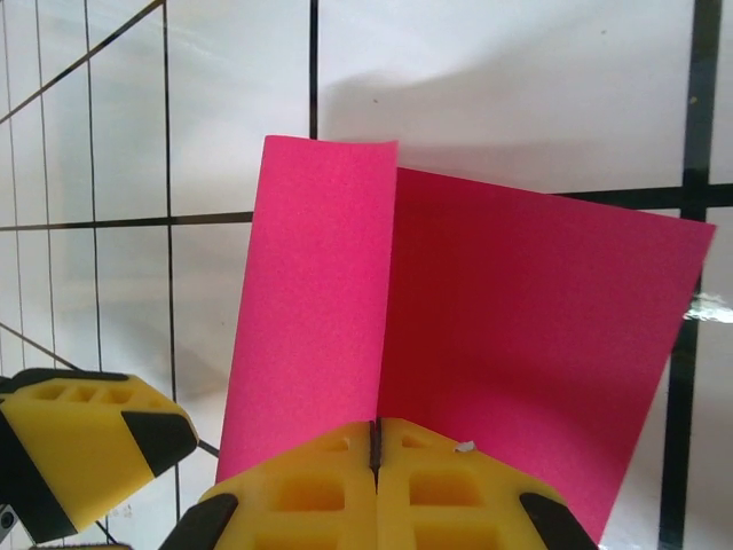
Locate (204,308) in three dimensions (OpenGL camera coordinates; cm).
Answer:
(-6.9, -1.2, -19.3)

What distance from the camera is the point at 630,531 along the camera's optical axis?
89mm

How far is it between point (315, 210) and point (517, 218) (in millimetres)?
52

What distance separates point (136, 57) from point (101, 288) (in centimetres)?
13.4

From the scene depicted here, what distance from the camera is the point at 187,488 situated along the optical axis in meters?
0.21

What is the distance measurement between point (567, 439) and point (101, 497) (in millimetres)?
160

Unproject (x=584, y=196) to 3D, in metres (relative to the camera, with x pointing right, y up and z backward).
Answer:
(0.044, 0.017, -0.091)

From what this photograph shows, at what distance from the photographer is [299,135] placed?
14.7cm

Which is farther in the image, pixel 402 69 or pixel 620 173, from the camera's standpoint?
pixel 402 69

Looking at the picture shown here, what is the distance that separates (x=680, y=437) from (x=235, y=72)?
17.4 cm

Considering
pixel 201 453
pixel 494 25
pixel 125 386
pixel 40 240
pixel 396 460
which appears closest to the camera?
pixel 396 460

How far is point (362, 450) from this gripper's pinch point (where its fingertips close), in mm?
18

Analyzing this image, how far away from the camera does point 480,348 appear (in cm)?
10.3

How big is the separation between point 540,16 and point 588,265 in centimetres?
5.4

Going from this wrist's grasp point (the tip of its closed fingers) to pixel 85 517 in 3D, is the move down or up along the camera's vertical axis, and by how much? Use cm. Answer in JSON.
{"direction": "down", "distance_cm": 5.2}

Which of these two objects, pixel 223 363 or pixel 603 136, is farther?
pixel 223 363

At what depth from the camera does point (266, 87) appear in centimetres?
15.6

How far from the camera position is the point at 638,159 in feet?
0.28

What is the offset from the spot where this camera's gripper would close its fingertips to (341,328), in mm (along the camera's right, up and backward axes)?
(-8, 22, -26)

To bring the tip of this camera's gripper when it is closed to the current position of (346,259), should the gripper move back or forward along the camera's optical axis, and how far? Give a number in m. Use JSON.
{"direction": "forward", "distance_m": 0.024}

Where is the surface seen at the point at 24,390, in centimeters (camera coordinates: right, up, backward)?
(-12.0, -3.9, -15.8)

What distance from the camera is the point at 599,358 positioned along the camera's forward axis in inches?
3.50

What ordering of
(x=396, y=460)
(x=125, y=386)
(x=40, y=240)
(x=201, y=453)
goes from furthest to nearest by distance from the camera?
(x=40, y=240), (x=201, y=453), (x=125, y=386), (x=396, y=460)

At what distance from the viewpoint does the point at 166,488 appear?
0.23 metres

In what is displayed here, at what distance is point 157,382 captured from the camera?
0.23 meters

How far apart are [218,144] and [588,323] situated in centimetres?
15.0

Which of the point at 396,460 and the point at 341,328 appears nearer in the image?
the point at 396,460
